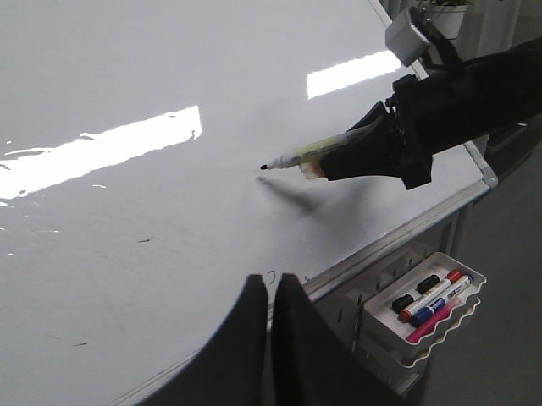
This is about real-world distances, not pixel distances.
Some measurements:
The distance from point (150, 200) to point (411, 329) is 39.5 centimetres.
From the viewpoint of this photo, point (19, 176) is 32.7 centimetres away.
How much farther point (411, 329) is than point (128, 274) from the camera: 22.8 centimetres.
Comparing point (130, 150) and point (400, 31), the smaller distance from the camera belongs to point (400, 31).
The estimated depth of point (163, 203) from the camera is 37.0 centimetres.
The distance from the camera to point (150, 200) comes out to 36.5 centimetres.
